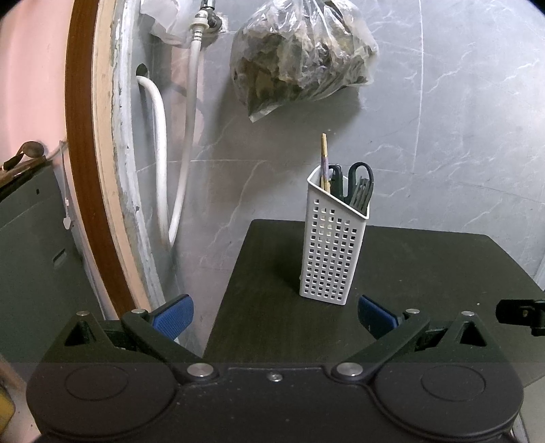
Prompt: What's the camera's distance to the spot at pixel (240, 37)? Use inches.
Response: 11.9 inches

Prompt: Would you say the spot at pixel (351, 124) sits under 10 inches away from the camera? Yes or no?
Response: No

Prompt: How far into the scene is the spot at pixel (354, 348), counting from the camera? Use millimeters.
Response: 280 millimeters

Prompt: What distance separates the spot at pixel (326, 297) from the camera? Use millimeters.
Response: 350 millimeters

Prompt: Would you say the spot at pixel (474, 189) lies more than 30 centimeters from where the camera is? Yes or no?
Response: Yes

